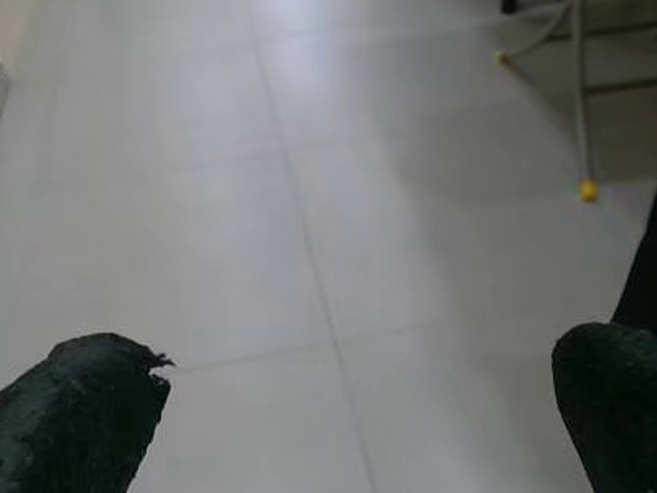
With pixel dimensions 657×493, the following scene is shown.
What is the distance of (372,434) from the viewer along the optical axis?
97.1 centimetres

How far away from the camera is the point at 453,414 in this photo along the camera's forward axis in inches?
38.75

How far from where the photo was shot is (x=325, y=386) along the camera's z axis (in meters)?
1.042

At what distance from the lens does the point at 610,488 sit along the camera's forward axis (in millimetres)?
86

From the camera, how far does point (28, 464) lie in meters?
0.063

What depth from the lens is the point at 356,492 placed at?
90.8 centimetres

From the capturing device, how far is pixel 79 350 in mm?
87

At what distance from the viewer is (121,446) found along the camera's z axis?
82 millimetres

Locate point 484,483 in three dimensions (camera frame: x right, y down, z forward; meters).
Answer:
(0.213, 0.323, 0.899)

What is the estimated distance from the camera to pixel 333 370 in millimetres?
1065

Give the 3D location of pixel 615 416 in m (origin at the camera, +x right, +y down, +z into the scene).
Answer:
(0.036, 0.021, 0.083)
